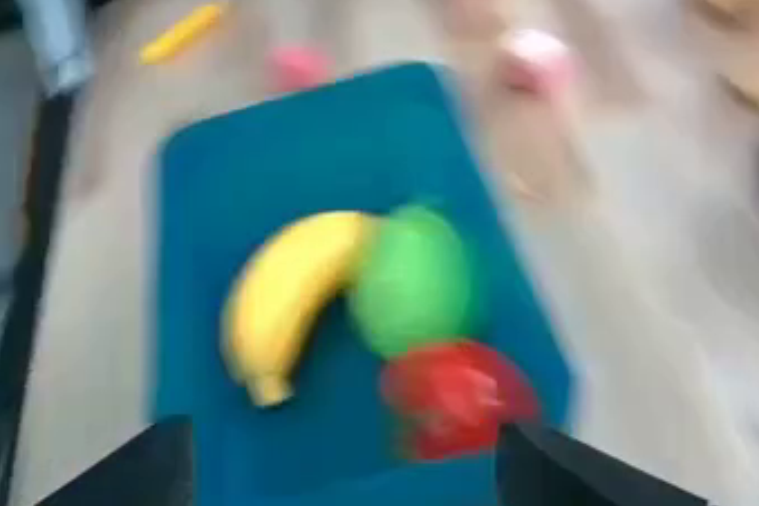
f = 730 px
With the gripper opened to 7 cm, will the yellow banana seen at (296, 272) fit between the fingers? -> Yes.
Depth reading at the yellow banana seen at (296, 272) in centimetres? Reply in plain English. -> It's about 29.5 cm away.
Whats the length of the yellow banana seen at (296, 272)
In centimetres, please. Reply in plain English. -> Roughly 7.7 cm at its longest.
